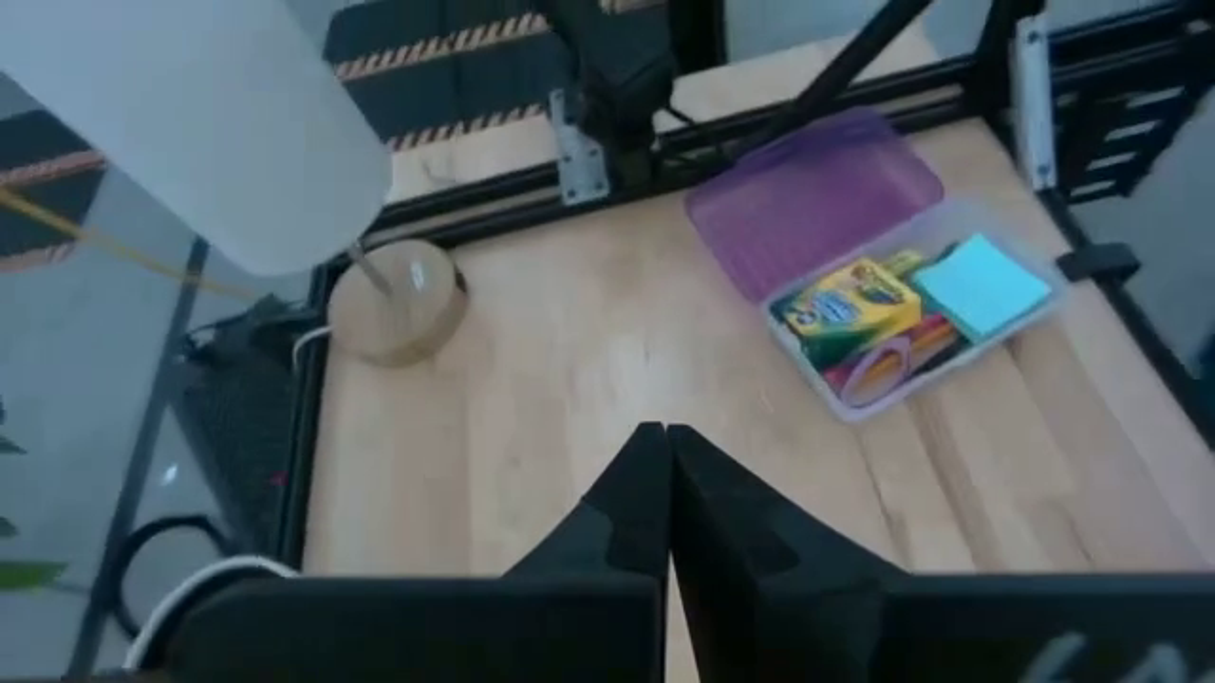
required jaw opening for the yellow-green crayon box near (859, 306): 98 millimetres.
